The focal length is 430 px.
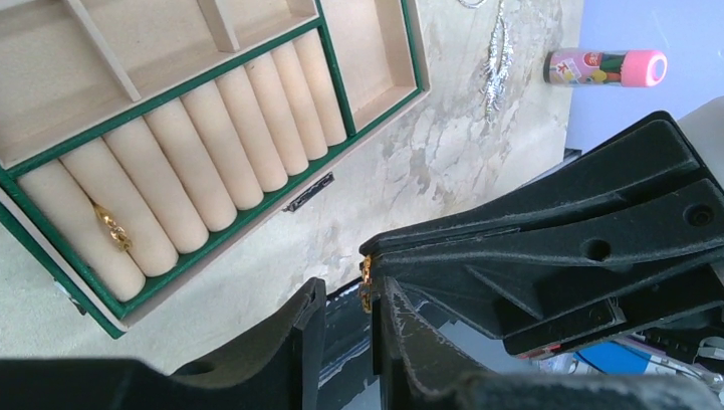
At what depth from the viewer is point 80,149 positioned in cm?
15.4

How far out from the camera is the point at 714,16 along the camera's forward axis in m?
0.561

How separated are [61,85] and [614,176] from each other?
20.2cm

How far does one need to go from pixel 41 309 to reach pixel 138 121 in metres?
0.112

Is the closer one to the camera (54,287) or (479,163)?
(54,287)

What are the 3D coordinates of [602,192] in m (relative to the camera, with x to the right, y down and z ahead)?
(0.087, -0.005, 0.152)

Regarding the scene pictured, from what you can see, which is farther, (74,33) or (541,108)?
(541,108)

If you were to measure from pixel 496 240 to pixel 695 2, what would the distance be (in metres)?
0.651

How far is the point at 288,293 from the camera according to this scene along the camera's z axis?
12.57 inches

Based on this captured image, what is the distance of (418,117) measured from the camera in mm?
386

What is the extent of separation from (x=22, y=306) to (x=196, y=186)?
0.100m

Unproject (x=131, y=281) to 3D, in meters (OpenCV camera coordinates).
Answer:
(-0.093, 0.031, 0.176)

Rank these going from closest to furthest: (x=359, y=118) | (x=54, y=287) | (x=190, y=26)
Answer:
(x=190, y=26)
(x=54, y=287)
(x=359, y=118)

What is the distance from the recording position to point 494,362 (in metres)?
0.619

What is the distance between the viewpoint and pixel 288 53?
0.208m

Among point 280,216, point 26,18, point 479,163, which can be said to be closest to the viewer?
point 26,18

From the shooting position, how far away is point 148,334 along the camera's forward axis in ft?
0.808

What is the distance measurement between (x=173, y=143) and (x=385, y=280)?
0.106m

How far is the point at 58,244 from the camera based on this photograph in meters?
0.153

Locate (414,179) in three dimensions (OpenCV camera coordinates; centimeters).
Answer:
(4.9, -2.4, 40.2)

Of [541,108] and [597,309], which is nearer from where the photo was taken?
[597,309]

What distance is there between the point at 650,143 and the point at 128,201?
0.648ft

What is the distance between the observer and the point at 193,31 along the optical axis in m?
0.188
